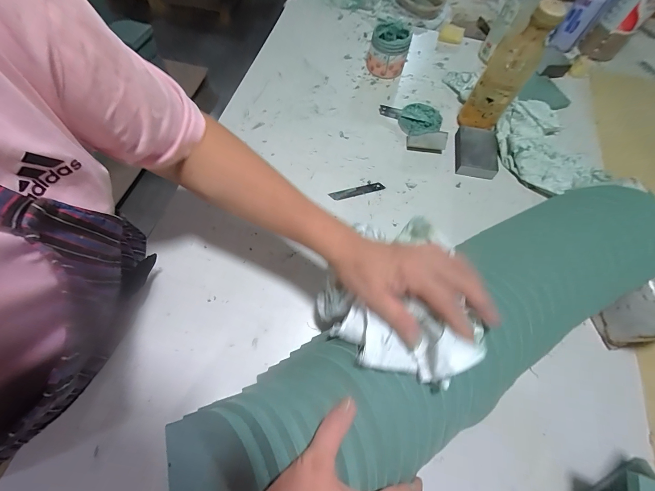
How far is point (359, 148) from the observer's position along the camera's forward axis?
21.36 inches

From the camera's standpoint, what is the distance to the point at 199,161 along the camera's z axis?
284 mm

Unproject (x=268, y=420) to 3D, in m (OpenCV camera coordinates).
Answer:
(-0.053, 0.155, 0.253)

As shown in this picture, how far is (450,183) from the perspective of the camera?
0.521m

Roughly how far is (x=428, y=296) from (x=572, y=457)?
12.61 inches

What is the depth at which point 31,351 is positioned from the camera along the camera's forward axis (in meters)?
0.188

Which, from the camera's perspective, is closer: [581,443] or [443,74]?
[581,443]

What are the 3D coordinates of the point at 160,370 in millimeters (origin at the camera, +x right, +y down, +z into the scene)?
(-218, 163, 373)

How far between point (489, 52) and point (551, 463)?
0.777 metres

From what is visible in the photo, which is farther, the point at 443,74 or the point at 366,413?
the point at 443,74

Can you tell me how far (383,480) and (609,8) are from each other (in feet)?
3.443

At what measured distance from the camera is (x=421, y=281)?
0.856 feet

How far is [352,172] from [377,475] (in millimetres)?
432

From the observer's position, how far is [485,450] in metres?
0.351

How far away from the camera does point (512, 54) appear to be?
44.1 cm

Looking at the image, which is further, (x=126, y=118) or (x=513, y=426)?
(x=513, y=426)

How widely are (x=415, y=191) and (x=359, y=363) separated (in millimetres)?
351

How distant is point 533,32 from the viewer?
0.421 meters

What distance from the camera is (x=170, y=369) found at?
1.228 ft

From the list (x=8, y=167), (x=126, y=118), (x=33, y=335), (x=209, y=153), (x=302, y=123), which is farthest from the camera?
(x=302, y=123)

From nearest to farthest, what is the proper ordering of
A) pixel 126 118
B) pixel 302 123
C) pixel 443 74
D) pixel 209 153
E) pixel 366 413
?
pixel 126 118 → pixel 366 413 → pixel 209 153 → pixel 302 123 → pixel 443 74

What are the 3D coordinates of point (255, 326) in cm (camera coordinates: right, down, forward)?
(-10.1, 11.5, 40.3)

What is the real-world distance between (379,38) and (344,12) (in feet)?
0.635
